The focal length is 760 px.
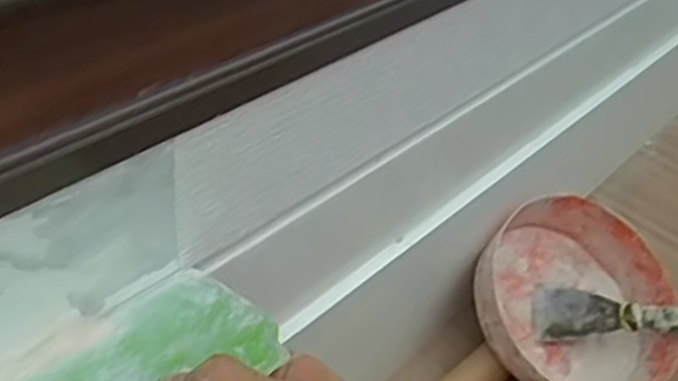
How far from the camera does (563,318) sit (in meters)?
0.771

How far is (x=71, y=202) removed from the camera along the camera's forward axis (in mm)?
351

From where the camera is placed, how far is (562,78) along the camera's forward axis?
124.4 cm

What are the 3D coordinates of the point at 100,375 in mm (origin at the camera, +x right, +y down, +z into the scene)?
(-107, 83, 349)

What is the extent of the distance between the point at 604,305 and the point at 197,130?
53.5 cm

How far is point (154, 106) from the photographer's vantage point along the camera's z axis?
1.162 ft

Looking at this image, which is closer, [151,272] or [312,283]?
[151,272]

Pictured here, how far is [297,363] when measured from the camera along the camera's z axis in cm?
32.3

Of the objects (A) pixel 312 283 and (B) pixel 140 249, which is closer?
(B) pixel 140 249

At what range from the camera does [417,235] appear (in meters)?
0.656

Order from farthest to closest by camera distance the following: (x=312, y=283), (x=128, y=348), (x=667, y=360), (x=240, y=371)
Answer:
(x=312, y=283) → (x=667, y=360) → (x=128, y=348) → (x=240, y=371)

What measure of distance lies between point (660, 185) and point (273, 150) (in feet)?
2.567

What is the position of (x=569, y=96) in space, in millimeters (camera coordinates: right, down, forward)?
(387, -158, 1260)

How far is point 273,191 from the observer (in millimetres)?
474

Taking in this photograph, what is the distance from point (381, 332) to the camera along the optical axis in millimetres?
777

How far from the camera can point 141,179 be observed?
378 millimetres

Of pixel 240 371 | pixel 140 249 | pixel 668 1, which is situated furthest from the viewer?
pixel 668 1

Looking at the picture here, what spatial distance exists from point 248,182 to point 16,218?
5.80 inches

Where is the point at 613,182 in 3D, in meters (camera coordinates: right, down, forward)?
(0.391, -0.011, 1.074)

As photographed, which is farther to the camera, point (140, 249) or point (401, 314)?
point (401, 314)

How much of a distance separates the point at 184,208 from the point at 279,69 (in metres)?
0.091

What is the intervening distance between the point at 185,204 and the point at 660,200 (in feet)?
2.680

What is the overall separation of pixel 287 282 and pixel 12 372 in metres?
0.457
